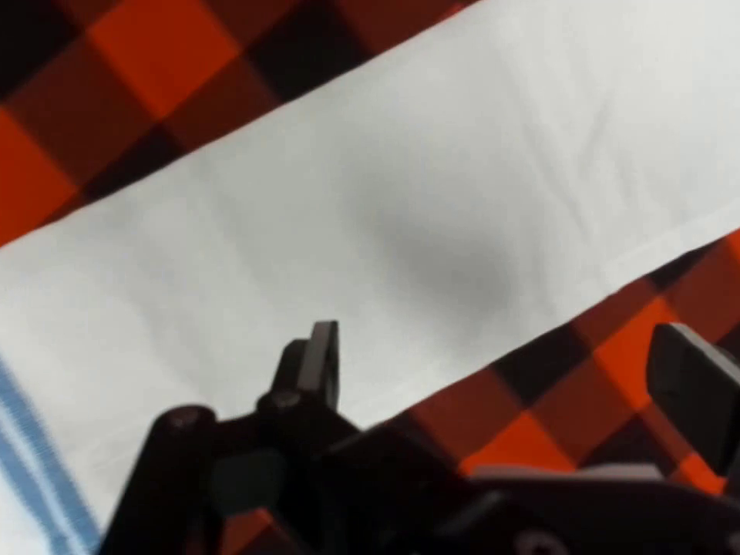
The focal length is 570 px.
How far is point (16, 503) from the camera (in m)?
0.242
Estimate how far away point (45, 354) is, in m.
0.232
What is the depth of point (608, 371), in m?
0.271
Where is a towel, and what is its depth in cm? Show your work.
Location: (322, 208)
Edge pixels: (294, 101), (440, 388)
Span in pixels = √((440 − 294)² + (388 − 101)²) = 322 px
Real span ≈ 14.1 cm
Depth = focal length × real span ÷ span in pixels = 570 × 14.1 ÷ 322 = 25.0 cm
